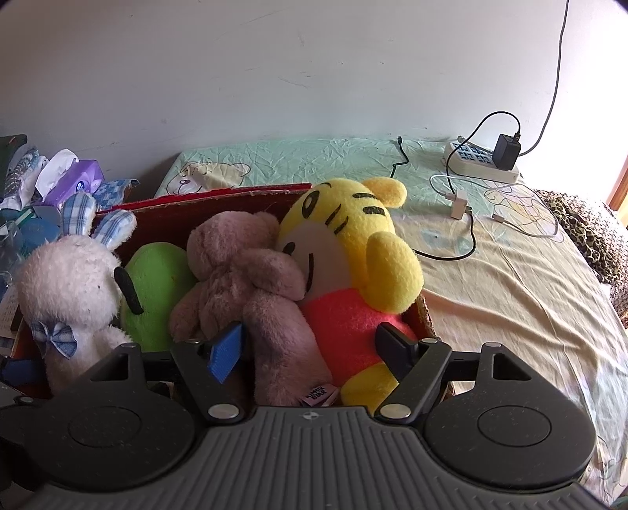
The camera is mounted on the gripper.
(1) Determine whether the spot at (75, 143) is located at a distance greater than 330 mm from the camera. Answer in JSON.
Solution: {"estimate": true}
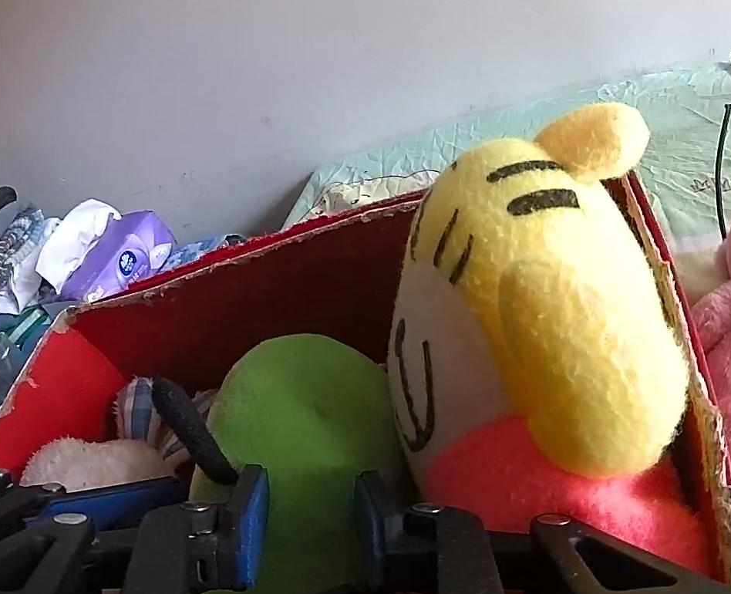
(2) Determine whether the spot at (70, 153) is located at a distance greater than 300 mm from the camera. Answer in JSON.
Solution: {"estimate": true}
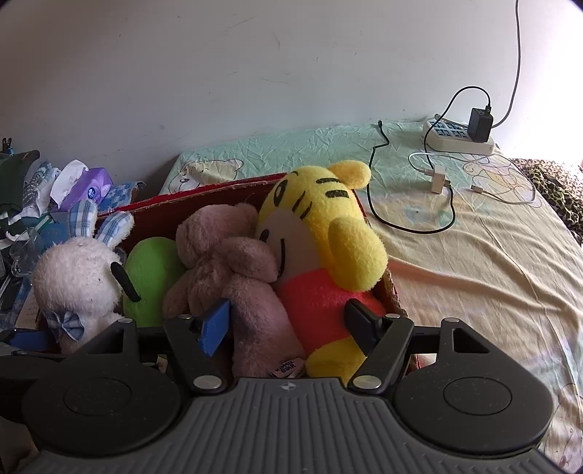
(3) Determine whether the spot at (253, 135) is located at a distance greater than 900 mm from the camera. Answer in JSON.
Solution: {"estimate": false}
